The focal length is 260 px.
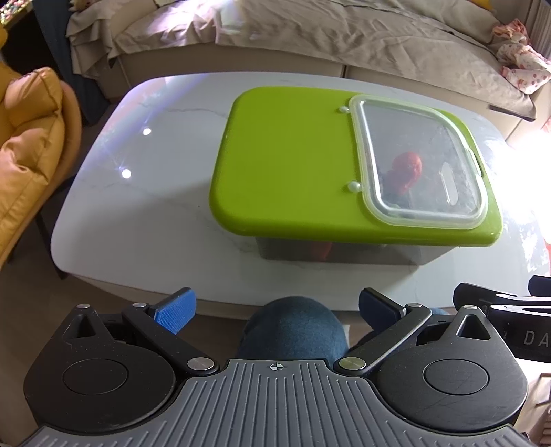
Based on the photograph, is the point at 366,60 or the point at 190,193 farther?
the point at 366,60

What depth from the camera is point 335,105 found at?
325 millimetres

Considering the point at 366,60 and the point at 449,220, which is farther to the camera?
the point at 366,60

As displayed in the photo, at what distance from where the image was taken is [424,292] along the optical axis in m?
0.369

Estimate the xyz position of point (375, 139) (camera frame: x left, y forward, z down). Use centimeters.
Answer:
(-12.5, 29.9, -11.3)

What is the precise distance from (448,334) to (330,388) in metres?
0.049

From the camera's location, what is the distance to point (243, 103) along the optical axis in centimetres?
33.0

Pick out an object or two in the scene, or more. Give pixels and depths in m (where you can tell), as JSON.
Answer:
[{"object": "red toy", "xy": [406, 170], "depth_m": 0.278}, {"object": "lime-green lid", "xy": [286, 162], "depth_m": 0.283}, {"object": "white marble table", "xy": [145, 206], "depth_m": 0.432}, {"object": "yellow cushion", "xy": [28, 155]}]

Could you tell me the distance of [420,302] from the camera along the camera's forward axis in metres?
0.362

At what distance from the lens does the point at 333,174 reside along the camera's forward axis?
27.5 cm

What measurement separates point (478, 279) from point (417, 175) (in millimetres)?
286

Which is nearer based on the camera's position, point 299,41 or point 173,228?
point 173,228

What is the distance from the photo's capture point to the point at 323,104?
12.80 inches

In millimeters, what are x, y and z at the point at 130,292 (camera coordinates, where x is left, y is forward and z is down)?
(247, 377, 108)

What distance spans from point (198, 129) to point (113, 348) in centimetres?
53.5

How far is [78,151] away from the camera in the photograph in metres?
0.589

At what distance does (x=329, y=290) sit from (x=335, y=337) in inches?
4.24

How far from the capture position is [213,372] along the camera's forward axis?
0.061 m
